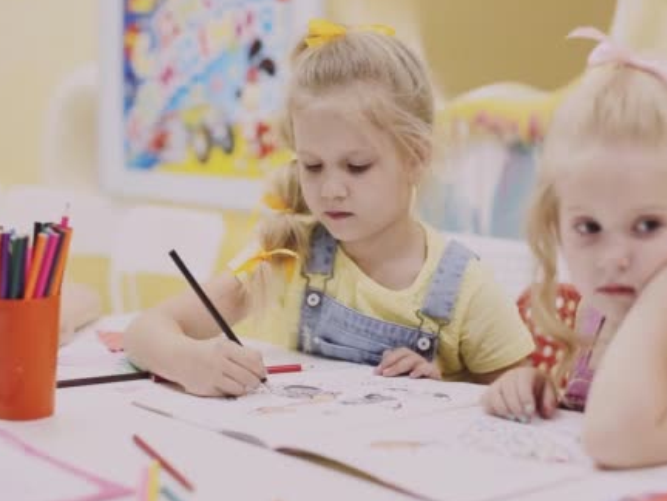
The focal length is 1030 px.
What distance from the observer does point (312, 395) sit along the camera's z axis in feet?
3.50

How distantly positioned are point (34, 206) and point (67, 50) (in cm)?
53

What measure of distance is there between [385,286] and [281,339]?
0.17 meters

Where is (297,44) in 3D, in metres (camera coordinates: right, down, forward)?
(-0.05, -0.29, 1.46)

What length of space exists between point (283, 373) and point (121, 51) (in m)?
2.00

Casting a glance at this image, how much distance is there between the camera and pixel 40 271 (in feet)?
3.10

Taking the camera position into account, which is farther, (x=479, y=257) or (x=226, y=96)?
(x=226, y=96)

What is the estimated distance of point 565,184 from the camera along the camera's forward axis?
2.99 feet

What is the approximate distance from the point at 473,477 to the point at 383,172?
0.62m

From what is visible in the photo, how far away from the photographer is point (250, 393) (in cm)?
108

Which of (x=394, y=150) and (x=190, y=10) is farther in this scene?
(x=190, y=10)

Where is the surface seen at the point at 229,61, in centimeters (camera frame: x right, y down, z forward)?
(-27, -48, 266)

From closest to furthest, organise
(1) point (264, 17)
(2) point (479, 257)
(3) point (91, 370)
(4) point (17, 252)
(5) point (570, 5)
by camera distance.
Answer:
(4) point (17, 252)
(3) point (91, 370)
(2) point (479, 257)
(5) point (570, 5)
(1) point (264, 17)

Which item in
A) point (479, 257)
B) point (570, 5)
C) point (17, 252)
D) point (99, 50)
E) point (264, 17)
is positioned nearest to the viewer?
point (17, 252)

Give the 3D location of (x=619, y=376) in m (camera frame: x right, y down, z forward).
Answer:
(0.23, 0.10, 0.84)

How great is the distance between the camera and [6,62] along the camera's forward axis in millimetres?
3461

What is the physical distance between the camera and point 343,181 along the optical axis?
129 cm

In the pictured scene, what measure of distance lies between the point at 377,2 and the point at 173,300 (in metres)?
1.17

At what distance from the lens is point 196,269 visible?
89.8 inches

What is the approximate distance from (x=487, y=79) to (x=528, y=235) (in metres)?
1.09

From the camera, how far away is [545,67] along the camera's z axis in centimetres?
193

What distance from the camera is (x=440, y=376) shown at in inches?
49.9

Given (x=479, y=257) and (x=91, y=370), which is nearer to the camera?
(x=91, y=370)
